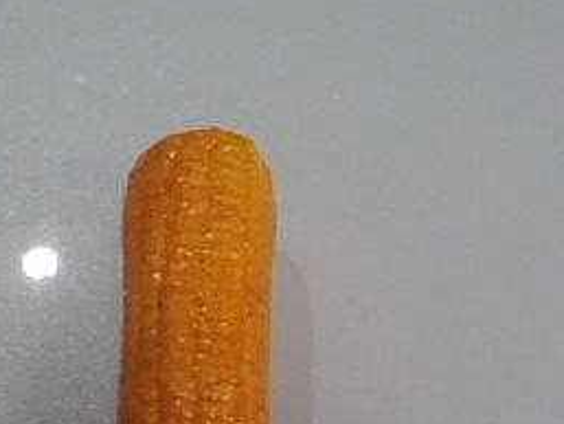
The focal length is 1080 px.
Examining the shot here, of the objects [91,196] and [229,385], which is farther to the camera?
[91,196]

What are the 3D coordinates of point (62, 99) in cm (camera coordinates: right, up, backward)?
(-7.6, 3.9, -37.7)

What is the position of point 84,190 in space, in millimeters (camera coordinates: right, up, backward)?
(-65, 7, -355)

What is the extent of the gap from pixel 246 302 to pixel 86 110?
0.120 meters

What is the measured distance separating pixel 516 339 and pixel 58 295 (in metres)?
0.141

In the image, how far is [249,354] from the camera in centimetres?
28.0

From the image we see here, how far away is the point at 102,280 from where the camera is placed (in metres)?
0.336

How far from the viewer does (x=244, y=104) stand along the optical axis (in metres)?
0.375

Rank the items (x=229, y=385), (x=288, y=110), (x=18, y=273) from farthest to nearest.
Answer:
(x=288, y=110)
(x=18, y=273)
(x=229, y=385)

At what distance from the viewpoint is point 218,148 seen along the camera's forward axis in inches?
12.24

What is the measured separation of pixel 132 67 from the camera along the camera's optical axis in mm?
385

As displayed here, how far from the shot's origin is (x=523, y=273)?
33.8 cm

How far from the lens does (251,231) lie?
0.299 m

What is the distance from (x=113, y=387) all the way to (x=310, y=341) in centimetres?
6.0

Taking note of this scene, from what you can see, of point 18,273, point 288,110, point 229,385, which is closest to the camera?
point 229,385

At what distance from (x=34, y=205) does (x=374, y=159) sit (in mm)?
113

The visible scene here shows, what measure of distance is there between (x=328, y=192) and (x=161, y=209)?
0.075 metres

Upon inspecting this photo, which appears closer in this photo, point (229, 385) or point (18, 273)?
point (229, 385)

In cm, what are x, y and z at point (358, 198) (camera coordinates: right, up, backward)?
(2.5, 0.4, -35.4)

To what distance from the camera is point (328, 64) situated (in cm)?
38.6

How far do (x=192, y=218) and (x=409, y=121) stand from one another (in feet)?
0.353

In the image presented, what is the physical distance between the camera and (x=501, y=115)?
37.3cm
